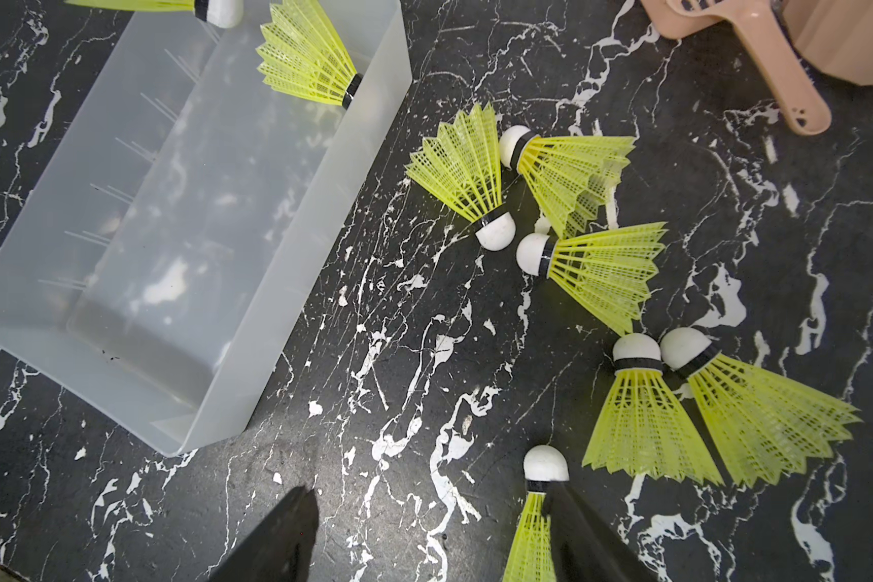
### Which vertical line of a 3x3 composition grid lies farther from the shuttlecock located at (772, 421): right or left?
left

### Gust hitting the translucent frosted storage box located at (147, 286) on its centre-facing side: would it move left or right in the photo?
left

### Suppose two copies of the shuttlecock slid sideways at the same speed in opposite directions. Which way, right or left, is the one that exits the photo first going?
right

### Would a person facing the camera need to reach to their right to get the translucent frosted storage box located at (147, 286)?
yes

